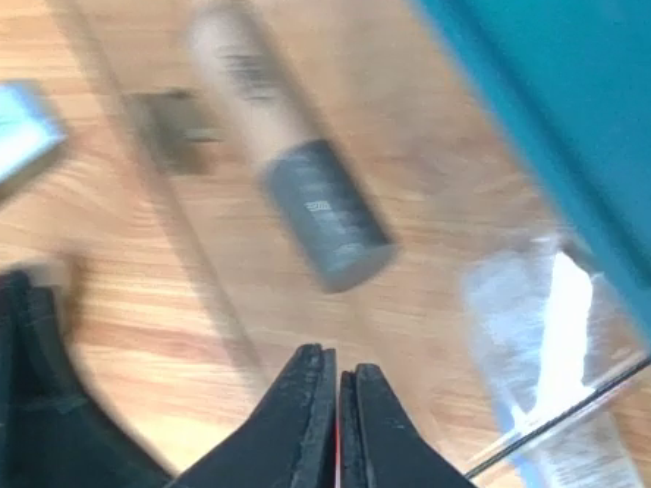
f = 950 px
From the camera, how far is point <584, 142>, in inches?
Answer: 8.7 in
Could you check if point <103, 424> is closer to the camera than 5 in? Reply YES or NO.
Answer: NO
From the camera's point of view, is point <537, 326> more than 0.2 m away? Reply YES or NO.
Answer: YES
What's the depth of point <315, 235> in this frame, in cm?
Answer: 32.1 cm
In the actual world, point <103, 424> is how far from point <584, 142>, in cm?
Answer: 16.0 cm
